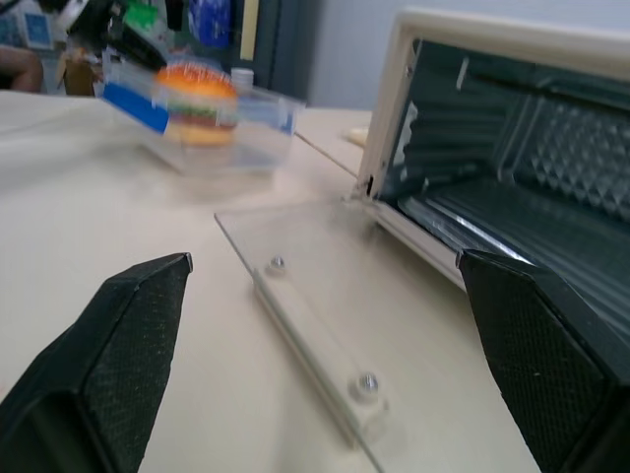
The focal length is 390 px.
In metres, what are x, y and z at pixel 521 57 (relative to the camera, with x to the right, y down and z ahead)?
(0.127, -0.106, 0.230)

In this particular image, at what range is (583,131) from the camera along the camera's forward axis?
0.381 metres

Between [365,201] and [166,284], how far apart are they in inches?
10.87

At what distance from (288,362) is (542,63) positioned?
22.5 cm

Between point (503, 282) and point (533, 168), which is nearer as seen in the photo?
point (503, 282)

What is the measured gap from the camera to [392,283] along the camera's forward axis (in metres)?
0.296

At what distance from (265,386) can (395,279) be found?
0.460 feet

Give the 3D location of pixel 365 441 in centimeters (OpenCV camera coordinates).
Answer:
(2.6, 9.7, 18.2)

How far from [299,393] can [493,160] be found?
13.67 inches

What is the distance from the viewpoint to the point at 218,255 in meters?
0.300

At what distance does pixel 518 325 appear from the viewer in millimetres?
74

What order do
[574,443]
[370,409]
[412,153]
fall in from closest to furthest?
[574,443], [370,409], [412,153]

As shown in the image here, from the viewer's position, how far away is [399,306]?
0.274 metres

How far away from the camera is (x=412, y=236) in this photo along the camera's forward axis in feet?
1.000

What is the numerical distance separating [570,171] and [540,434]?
41.5 centimetres

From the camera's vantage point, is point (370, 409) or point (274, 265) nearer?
point (370, 409)

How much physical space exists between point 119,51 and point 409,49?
0.974 ft

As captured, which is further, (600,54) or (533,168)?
(533,168)

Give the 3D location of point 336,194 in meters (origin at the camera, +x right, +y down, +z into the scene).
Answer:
(0.029, -0.045, 0.431)

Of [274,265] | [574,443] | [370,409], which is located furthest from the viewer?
[274,265]

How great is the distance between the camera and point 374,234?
1.180 feet

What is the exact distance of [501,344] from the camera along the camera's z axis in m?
0.080

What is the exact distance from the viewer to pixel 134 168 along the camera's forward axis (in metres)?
0.418
